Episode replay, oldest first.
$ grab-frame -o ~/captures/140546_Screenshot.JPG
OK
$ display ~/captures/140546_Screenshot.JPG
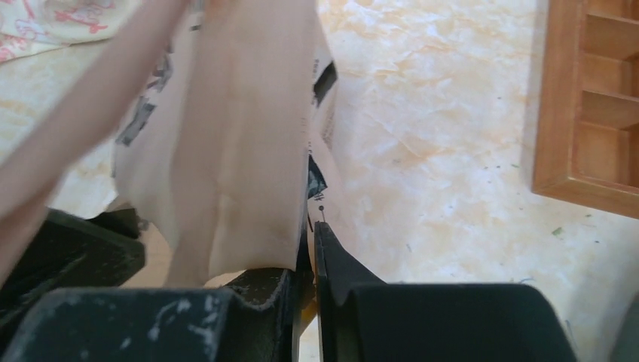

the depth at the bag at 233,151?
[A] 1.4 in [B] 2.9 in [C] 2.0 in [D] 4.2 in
[D]
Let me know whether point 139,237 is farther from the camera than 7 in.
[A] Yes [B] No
[B]
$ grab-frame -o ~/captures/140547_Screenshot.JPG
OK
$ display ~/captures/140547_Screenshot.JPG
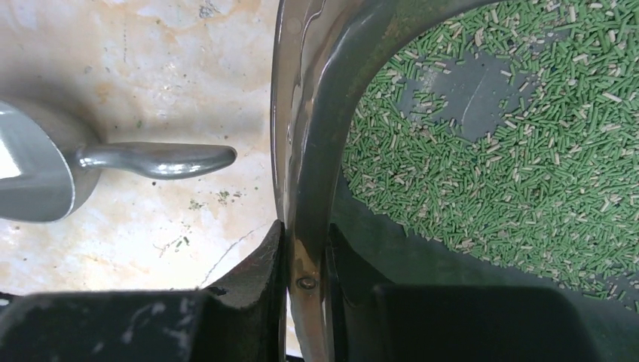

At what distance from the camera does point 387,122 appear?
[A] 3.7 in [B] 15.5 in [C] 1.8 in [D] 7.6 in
[D]
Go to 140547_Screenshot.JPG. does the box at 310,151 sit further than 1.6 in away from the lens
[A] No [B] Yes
[B]
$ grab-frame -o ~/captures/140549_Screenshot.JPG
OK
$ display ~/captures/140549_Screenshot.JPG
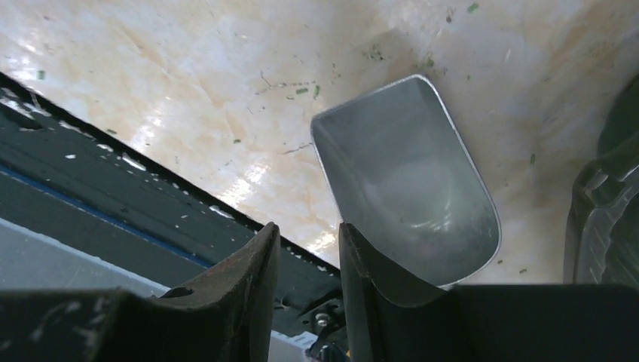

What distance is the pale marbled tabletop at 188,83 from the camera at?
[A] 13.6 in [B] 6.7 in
[B]
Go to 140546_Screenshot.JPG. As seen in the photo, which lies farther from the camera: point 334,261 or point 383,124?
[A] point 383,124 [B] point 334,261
[A]
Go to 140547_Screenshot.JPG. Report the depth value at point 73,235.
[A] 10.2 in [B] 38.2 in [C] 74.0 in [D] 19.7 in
[A]
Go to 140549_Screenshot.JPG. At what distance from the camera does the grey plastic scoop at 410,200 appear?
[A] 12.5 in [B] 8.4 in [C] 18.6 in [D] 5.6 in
[B]
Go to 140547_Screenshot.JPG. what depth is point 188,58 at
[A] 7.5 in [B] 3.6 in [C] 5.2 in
[A]
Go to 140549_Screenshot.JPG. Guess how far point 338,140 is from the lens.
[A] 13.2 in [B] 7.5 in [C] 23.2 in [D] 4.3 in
[B]
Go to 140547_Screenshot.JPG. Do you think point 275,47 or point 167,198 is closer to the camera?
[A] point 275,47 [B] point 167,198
[A]
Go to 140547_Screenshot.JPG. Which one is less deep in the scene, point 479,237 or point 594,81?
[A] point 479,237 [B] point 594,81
[B]
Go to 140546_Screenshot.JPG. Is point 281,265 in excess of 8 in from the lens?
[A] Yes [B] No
[B]
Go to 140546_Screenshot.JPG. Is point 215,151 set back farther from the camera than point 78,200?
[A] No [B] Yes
[A]
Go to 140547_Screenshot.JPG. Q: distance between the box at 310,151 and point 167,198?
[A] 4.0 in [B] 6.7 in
[B]
